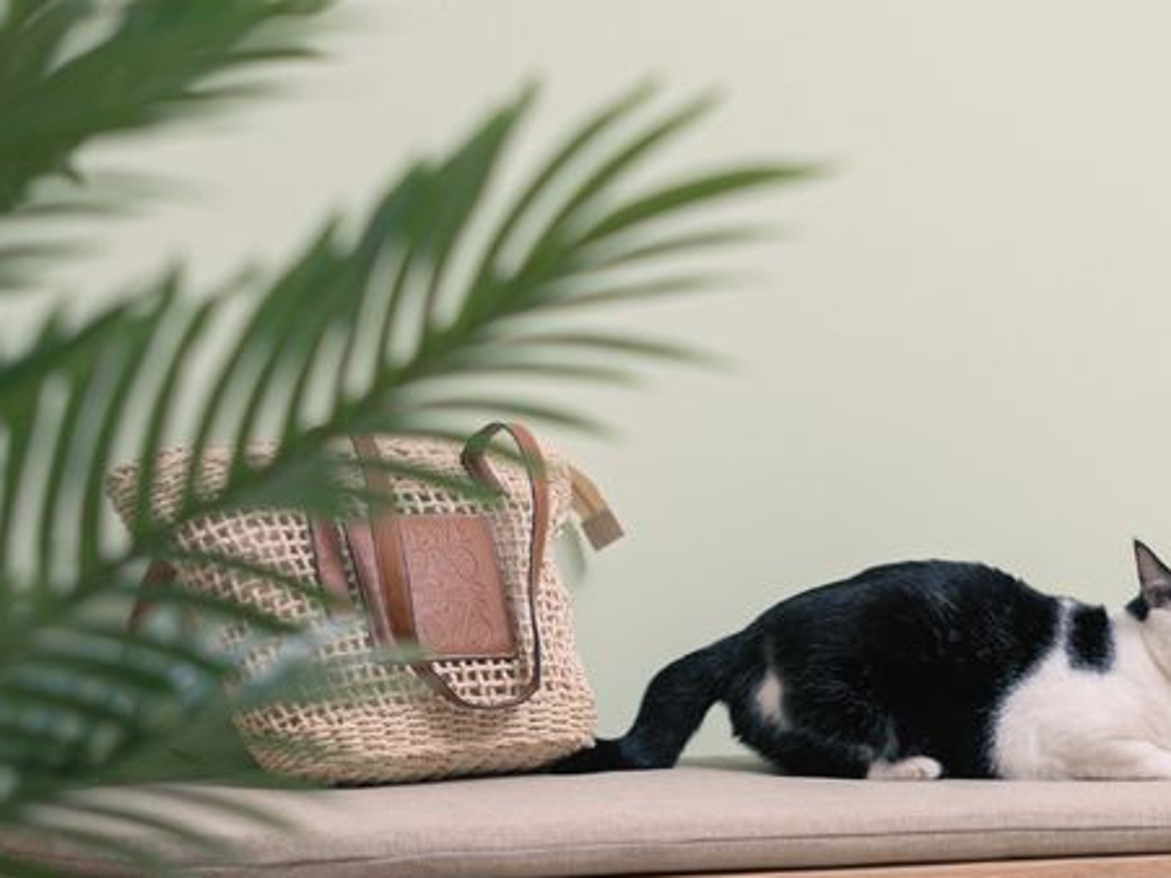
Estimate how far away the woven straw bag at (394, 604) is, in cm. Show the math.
Opposite edges: (175, 540), (620, 540)
True size ≈ 32.0 cm
Apparent size = 620 − 175 = 445 px
Focal length ≈ 3280 px
Depth = focal length × true size / apparent size = 3280 × 32.0 / 445 = 235.9 cm
